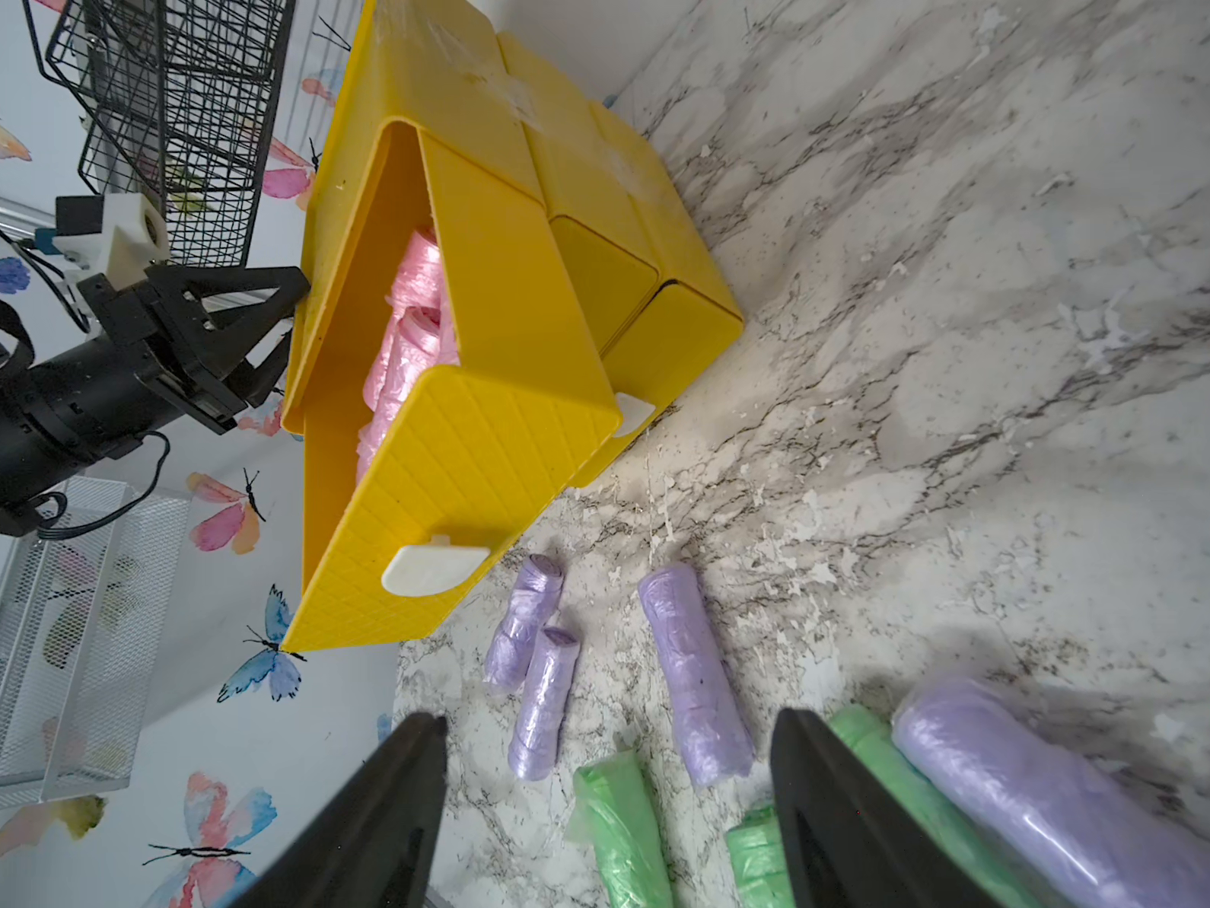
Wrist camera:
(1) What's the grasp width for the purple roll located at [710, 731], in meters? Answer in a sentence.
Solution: The purple roll located at [710, 731] measures 0.031 meters across.
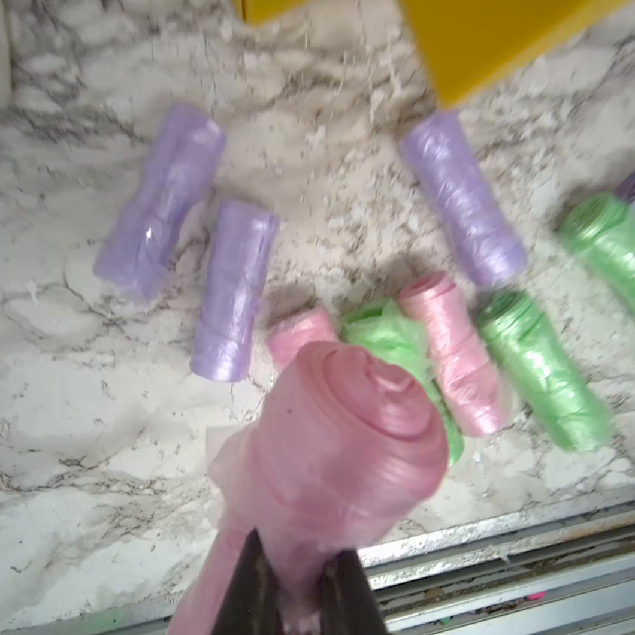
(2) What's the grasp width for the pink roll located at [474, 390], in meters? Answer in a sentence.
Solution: The pink roll located at [474, 390] measures 0.035 meters across.
